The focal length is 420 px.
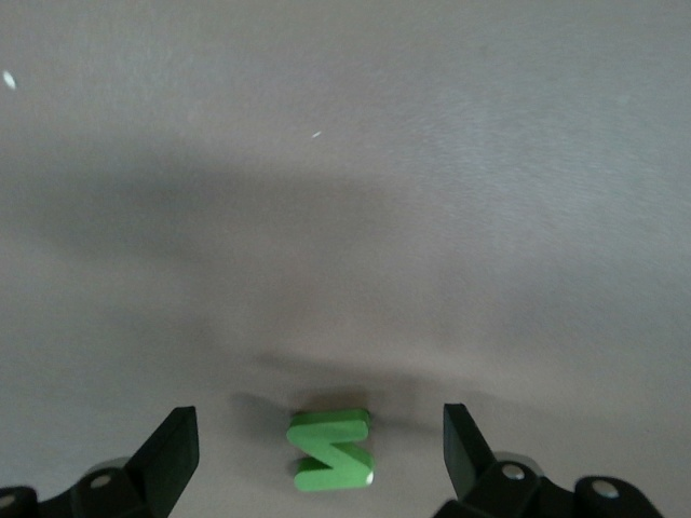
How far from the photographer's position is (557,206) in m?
0.149

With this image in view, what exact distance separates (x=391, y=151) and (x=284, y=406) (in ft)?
0.350

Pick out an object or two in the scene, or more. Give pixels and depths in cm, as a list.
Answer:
- green letter (332, 450): 16.0 cm

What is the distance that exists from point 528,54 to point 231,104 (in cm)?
10.3

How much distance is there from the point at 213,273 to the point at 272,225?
0.097 ft

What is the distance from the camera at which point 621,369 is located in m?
0.159

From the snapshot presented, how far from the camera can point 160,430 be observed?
129mm

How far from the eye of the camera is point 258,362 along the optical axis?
0.163m

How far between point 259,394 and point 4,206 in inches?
4.70

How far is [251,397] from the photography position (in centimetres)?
16.6

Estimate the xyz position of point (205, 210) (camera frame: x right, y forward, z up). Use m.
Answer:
(-0.052, 0.153, 0.018)

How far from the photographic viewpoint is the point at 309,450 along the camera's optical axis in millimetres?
160

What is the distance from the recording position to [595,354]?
159 millimetres

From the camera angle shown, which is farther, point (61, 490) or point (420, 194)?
point (61, 490)

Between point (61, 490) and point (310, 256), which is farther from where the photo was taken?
point (61, 490)

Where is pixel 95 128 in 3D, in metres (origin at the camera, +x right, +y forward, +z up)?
(-0.091, 0.149, 0.048)

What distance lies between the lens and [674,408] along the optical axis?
0.161 meters
